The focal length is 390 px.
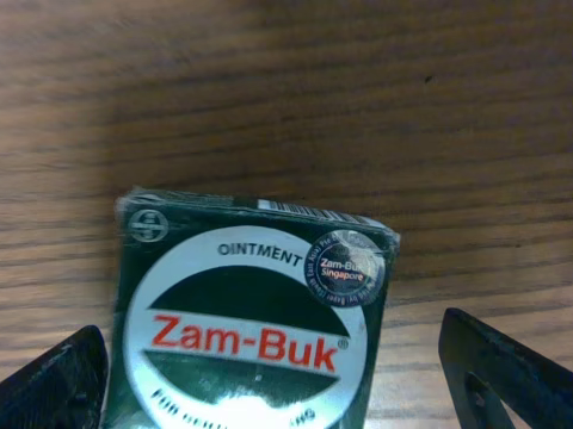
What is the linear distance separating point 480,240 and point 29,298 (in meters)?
0.134

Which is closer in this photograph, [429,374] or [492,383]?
[492,383]

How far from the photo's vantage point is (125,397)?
3.05 inches

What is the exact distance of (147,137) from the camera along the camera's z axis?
0.350 feet

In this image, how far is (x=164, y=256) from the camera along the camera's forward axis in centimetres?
7.9

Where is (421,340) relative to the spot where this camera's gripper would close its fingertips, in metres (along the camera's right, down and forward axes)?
(0.046, 0.003, 0.023)

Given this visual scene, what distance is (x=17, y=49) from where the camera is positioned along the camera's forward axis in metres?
0.102

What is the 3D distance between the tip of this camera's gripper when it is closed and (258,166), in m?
0.050

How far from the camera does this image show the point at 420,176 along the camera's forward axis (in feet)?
0.368

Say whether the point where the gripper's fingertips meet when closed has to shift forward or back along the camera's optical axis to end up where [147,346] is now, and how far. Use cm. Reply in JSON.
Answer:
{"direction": "back", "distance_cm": 1.7}

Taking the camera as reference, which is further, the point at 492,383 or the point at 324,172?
the point at 324,172

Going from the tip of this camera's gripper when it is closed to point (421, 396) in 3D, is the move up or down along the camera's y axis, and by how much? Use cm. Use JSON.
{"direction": "down", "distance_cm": 2.1}

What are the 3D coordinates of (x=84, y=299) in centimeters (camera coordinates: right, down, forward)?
(-6.0, 2.5, 11.1)

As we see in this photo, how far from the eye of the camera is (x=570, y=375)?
6.7 cm

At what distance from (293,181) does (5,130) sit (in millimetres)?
83

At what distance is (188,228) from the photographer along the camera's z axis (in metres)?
0.079

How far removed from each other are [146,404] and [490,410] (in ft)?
0.238

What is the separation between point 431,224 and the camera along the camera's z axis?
11.4cm

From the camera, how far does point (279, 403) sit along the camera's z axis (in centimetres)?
8.0

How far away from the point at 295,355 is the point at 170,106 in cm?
7.3

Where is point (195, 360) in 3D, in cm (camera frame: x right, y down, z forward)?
(-1.9, 3.0, 7.9)

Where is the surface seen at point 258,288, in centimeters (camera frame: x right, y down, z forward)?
(-0.6, 1.5, 8.0)

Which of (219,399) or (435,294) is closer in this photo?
(219,399)

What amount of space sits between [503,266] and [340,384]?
0.214 ft

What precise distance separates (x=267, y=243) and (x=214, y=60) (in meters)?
0.057
